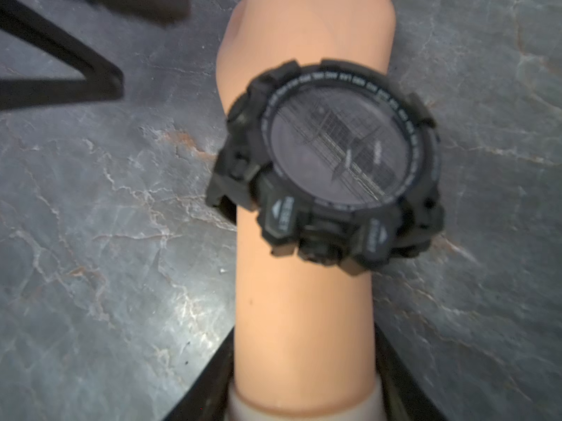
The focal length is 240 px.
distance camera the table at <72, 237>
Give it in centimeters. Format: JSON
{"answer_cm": 14.7}
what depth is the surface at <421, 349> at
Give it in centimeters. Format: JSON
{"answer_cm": 9.2}
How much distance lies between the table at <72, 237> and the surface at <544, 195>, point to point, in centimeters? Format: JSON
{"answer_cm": 24.1}
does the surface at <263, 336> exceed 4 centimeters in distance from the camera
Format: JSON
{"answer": true}
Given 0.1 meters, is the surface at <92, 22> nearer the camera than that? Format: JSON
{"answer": false}
